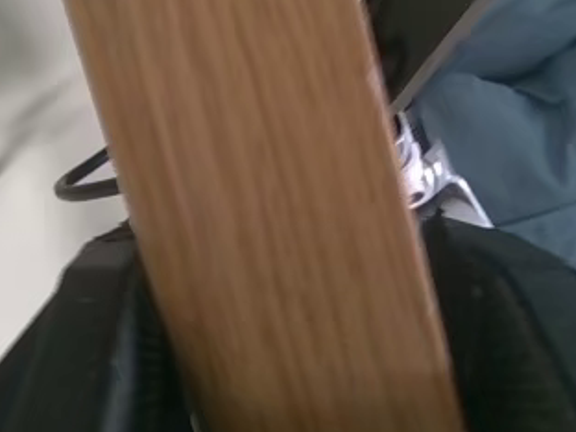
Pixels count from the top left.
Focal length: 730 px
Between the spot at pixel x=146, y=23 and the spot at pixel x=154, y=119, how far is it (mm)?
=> 10
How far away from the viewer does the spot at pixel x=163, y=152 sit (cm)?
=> 7.6
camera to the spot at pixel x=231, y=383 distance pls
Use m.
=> 0.076
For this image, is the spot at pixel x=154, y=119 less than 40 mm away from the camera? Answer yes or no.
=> No.
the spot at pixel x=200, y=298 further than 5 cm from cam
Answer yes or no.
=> Yes.
